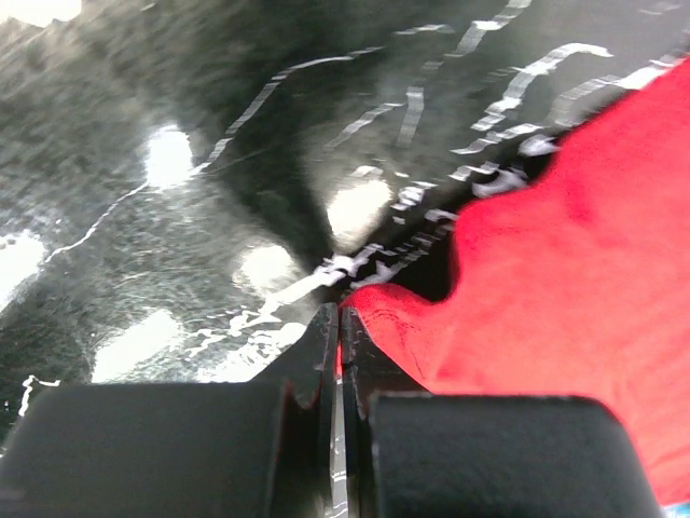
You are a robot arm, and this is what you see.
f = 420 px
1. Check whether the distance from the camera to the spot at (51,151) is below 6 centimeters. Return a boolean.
False
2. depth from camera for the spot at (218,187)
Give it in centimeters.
Roughly 12.2 centimeters from the viewpoint.
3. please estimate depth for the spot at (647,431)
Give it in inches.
Somewhere near 13.2 inches.
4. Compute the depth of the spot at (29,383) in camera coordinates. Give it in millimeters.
I'd say 158 millimeters.
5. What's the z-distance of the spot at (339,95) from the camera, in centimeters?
Roughly 11.2 centimeters from the viewpoint.
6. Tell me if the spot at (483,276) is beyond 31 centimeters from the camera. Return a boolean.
False
